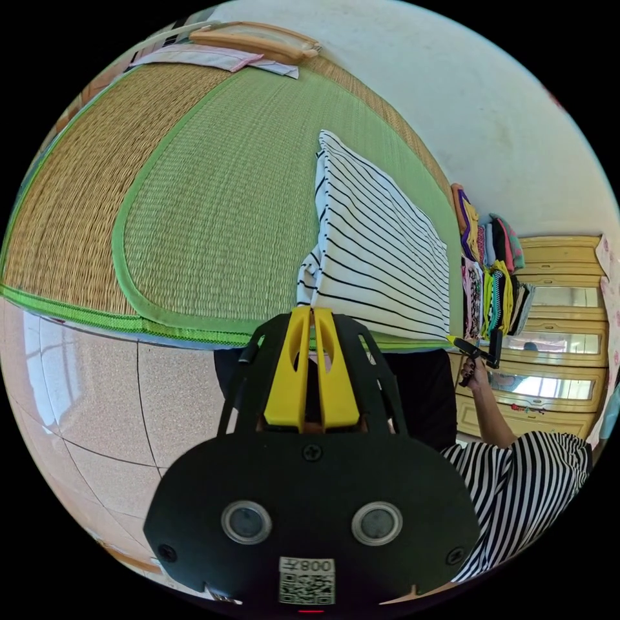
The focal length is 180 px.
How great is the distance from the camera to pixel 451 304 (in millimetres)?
654

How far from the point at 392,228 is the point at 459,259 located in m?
0.791

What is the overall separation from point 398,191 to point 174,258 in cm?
51.5

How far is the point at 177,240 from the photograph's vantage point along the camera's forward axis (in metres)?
0.154

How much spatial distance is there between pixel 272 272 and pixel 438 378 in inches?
25.96

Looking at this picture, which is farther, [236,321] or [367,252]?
[367,252]

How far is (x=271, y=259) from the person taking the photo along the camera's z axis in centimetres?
21.8

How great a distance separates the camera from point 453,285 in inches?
26.87

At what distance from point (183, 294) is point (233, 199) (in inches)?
5.12

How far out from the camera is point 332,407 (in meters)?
0.066

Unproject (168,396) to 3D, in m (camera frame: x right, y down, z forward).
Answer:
(-0.634, 0.353, 0.605)

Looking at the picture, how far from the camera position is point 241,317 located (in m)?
0.201

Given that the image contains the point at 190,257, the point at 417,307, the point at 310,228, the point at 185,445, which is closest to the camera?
the point at 190,257

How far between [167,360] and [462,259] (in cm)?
161.3

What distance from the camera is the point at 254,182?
0.658ft

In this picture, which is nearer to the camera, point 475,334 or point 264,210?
point 264,210

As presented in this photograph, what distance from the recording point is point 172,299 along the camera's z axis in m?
0.157

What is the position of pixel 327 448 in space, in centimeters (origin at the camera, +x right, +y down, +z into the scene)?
(0.4, 4.1, 4.8)

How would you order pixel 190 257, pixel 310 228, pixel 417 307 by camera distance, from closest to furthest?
1. pixel 190 257
2. pixel 310 228
3. pixel 417 307

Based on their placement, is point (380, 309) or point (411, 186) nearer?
point (380, 309)

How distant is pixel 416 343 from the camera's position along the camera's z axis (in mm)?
443

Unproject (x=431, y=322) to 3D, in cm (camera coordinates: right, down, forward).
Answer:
(36.5, 1.8, 49.6)

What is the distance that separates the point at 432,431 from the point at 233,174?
76.0 cm
